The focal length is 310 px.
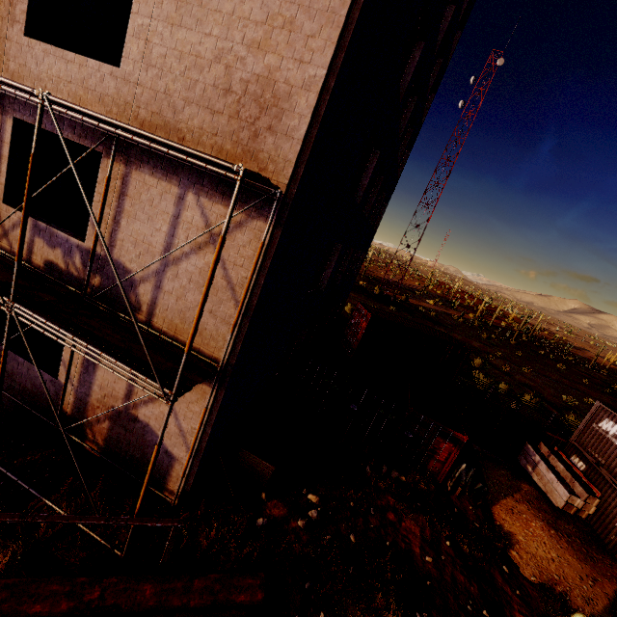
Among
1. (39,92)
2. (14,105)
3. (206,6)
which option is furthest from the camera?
(14,105)

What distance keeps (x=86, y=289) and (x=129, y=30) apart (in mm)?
5764

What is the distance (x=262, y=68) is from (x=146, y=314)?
5851 mm

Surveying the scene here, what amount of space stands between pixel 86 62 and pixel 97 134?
153 centimetres

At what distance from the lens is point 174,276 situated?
7.10 meters

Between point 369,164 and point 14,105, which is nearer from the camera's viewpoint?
point 14,105

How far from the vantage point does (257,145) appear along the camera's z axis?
20.1ft

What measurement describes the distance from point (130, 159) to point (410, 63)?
11066mm

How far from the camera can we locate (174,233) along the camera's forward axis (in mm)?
6941

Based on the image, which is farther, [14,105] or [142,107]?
[14,105]

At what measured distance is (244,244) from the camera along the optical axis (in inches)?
257

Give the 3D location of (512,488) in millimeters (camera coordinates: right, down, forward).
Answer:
(9553, 8423, 14453)

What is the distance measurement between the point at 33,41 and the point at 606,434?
25488 mm

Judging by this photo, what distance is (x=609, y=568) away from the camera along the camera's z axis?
11484 millimetres

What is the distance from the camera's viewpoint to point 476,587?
9.22 meters

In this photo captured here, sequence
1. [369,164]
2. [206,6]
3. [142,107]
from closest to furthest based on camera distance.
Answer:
[206,6] → [142,107] → [369,164]

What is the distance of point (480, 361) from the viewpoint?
150 ft

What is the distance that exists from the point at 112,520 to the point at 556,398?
194 ft

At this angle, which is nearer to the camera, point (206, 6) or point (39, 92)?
point (39, 92)

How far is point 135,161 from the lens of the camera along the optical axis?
6938 mm

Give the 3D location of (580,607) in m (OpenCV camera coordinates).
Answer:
(8.67, 9.53, 9.82)

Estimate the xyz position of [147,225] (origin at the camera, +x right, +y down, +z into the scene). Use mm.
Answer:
(-3689, -1916, 7090)

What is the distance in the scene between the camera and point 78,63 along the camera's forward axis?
697cm
